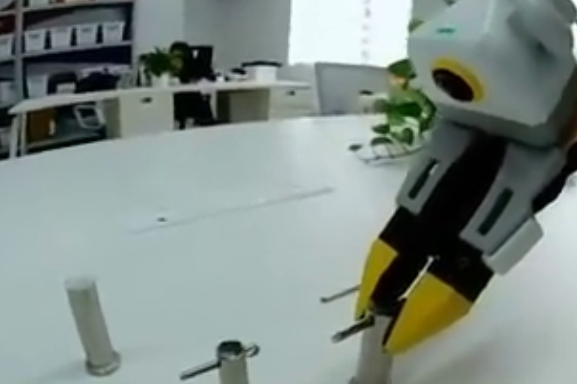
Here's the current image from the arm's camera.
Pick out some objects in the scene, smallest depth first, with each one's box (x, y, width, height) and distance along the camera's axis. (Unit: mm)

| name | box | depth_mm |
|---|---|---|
| silver metal cylinder | [65, 277, 55, 99] | 204 |
| green potted plant | [350, 57, 86, 102] | 778 |
| green potted plant | [139, 48, 41, 38] | 3075 |
| white storage bin | [48, 27, 25, 23] | 3827 |
| white storage bin | [73, 23, 26, 25] | 4014 |

